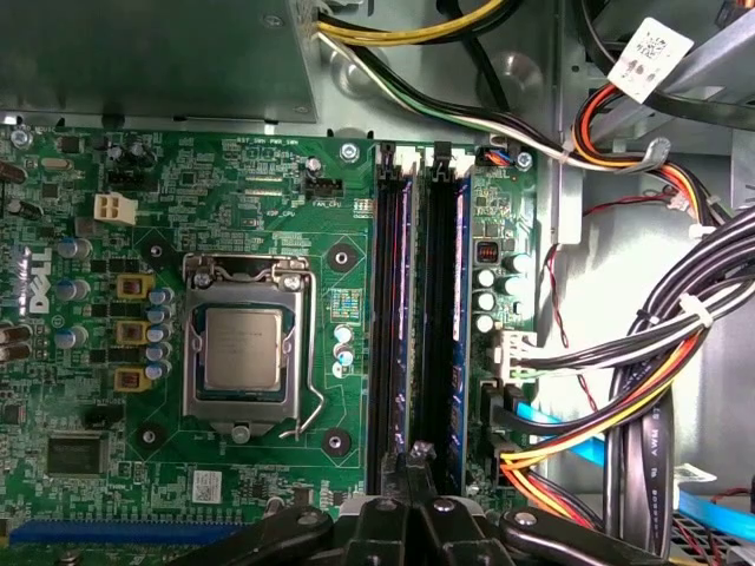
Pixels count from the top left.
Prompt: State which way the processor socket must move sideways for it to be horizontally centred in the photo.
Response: right

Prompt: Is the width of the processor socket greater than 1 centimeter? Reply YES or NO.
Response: YES

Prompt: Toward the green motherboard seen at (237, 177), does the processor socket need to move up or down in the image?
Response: up

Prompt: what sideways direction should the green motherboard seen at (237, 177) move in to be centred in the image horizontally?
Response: right

